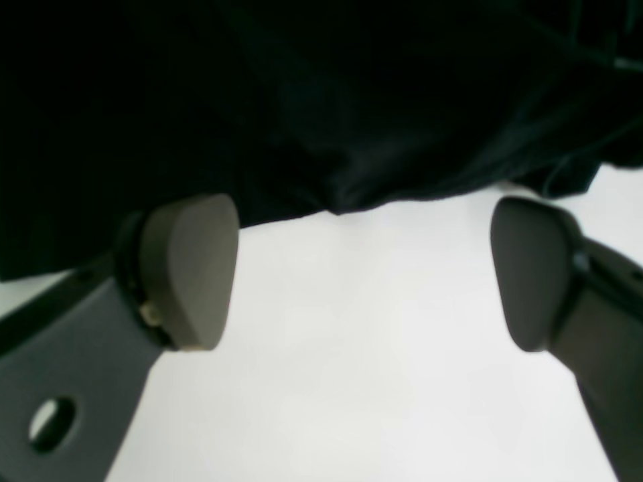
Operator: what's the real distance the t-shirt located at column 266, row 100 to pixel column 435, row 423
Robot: The estimated distance from pixel column 435, row 423 to the t-shirt located at column 266, row 100 is 0.200m.
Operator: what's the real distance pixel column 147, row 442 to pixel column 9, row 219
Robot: The estimated distance from pixel column 9, row 219 to pixel column 147, row 442 is 0.141m.
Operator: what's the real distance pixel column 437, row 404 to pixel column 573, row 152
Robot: The estimated distance from pixel column 573, row 152 to pixel column 437, row 404 is 0.158m.
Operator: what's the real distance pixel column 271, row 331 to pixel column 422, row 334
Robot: The estimated distance from pixel column 422, row 334 to pixel column 271, row 331 is 0.083m.
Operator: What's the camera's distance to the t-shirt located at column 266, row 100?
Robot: The distance between the lens and the t-shirt located at column 266, row 100 is 0.208m.
